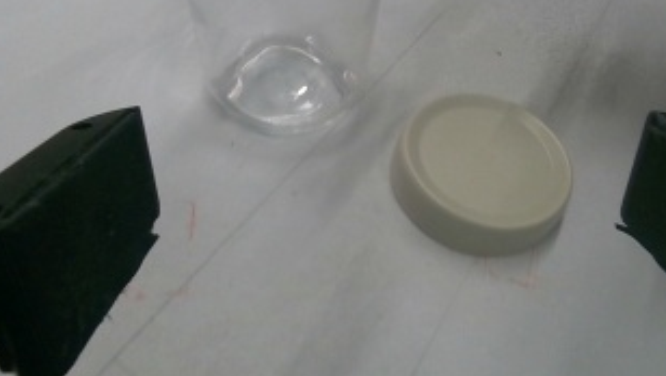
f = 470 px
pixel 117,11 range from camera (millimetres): 287
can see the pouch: no
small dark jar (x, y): not found
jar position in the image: 280,16
